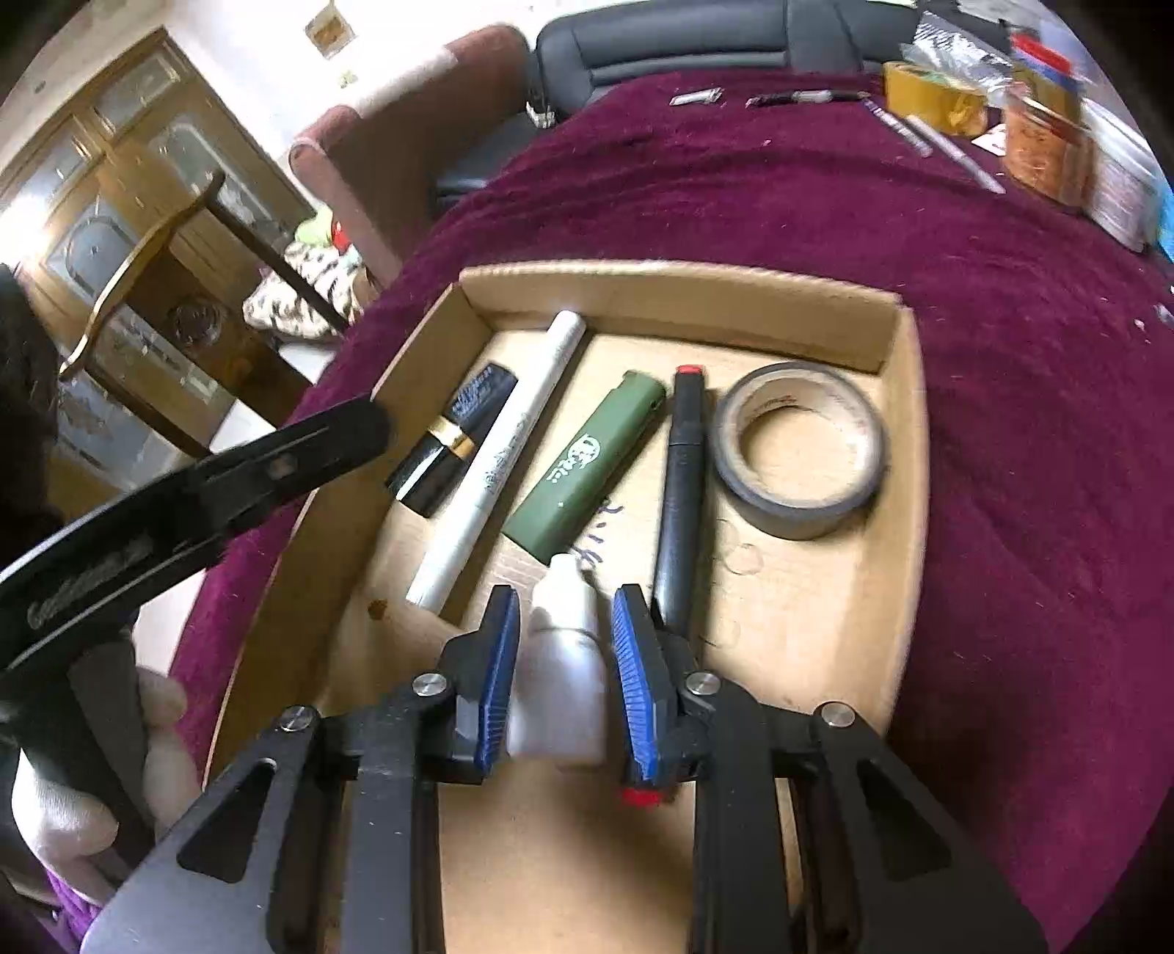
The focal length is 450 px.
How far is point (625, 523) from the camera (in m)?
0.153
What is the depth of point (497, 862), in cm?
11.1
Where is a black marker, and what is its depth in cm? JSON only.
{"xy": [680, 492], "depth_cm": 13.7}
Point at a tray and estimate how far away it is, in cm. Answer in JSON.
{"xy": [682, 290], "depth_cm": 16.0}
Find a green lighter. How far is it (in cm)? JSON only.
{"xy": [587, 470], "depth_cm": 15.4}
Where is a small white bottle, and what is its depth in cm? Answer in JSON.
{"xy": [560, 660], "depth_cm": 11.7}
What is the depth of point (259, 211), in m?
2.066
